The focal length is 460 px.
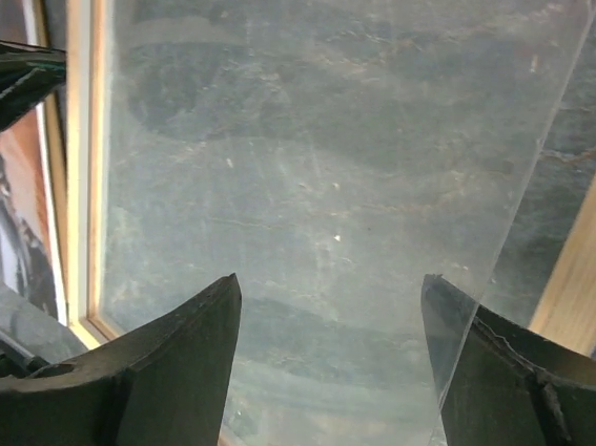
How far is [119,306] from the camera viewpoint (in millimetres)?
365

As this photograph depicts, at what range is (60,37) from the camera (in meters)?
0.363

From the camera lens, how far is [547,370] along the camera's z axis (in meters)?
0.069

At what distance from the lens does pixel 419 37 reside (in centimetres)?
16.8

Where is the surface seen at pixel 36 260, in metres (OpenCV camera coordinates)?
(-0.250, 0.037, 0.455)

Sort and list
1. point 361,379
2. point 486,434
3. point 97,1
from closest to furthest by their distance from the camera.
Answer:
point 486,434 < point 361,379 < point 97,1

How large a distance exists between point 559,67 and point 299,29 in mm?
113

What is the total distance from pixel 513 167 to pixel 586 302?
52 millimetres

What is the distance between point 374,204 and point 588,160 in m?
0.082

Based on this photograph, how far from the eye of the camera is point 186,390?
9.6cm

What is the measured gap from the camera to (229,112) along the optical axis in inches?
9.64

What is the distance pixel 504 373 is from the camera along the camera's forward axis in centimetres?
7.5

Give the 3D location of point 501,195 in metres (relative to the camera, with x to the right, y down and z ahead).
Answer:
(0.073, -0.010, 0.156)

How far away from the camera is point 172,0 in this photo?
262 millimetres

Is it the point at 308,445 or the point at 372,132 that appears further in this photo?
the point at 308,445

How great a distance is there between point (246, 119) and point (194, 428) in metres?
0.168

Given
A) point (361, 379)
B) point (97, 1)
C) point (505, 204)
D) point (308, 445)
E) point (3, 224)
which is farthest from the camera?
point (3, 224)

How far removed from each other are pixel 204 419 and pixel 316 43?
0.519 feet

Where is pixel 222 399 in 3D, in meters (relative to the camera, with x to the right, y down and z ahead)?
(-0.021, 0.049, 0.126)

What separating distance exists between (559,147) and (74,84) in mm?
304

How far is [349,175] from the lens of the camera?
20.0 centimetres

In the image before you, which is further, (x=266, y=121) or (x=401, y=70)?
(x=266, y=121)

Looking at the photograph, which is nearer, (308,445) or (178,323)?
(178,323)
